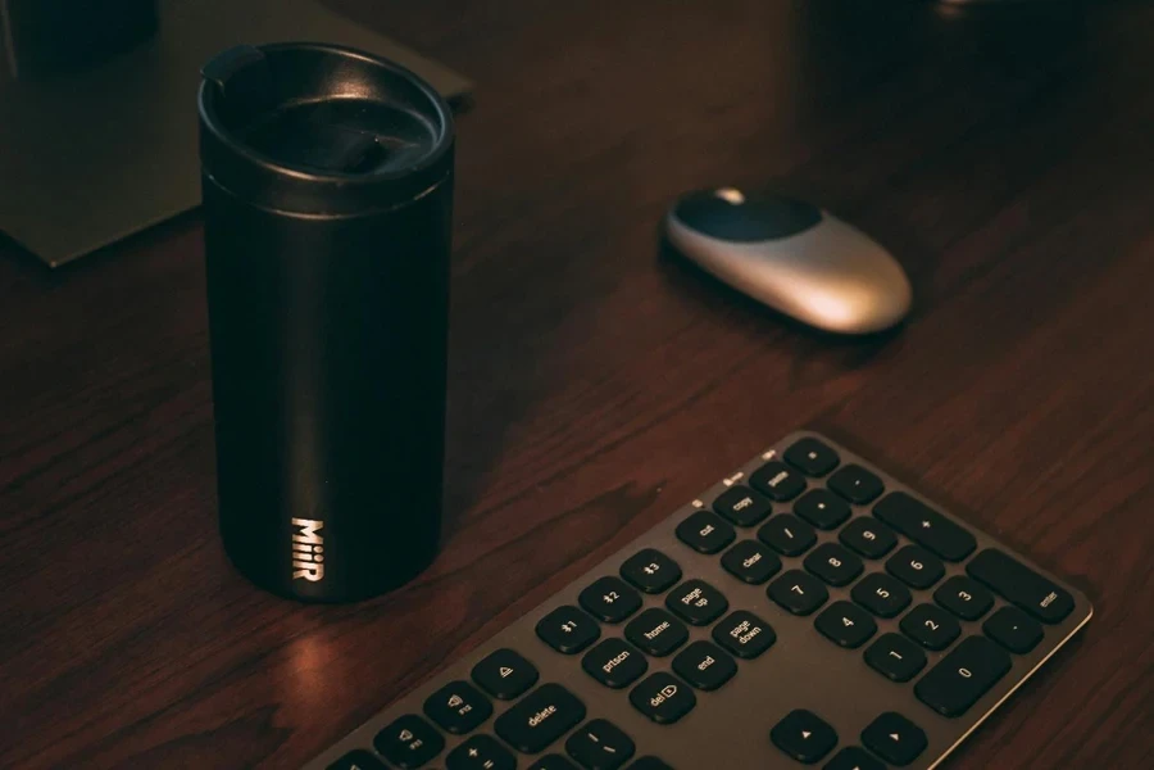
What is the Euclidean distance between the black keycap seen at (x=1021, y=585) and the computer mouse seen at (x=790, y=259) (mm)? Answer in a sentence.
Between the black keycap seen at (x=1021, y=585) and the computer mouse seen at (x=790, y=259), the distance is 174 mm.
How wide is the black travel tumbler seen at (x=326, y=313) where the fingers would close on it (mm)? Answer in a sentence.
The black travel tumbler seen at (x=326, y=313) has a width of 67 mm.
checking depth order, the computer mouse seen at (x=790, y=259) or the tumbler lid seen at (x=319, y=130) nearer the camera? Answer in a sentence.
Comparing the computer mouse seen at (x=790, y=259) and the tumbler lid seen at (x=319, y=130), the smaller distance from the camera belongs to the tumbler lid.
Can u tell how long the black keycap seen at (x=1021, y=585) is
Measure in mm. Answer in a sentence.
Judging from the image, the black keycap seen at (x=1021, y=585) is about 35 mm long.
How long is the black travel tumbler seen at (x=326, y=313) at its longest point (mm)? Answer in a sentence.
The real-world length of the black travel tumbler seen at (x=326, y=313) comes to approximately 158 mm.
